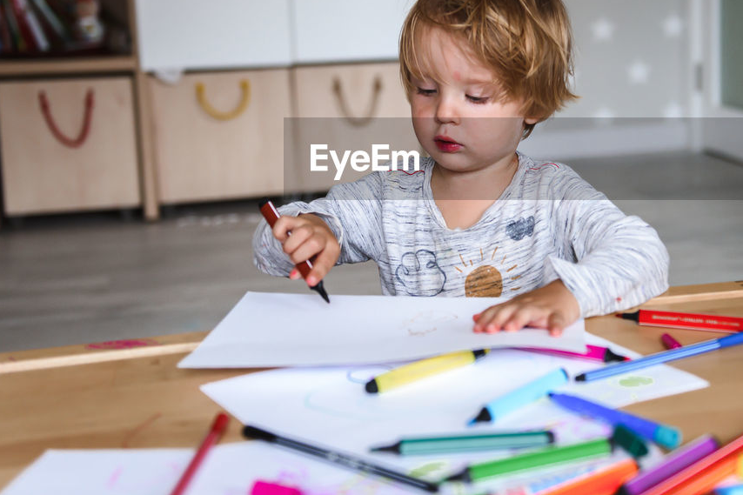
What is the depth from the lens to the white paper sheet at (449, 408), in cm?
48.0
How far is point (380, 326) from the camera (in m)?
0.57
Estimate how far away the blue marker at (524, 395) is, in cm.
46.3
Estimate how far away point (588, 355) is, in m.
0.53
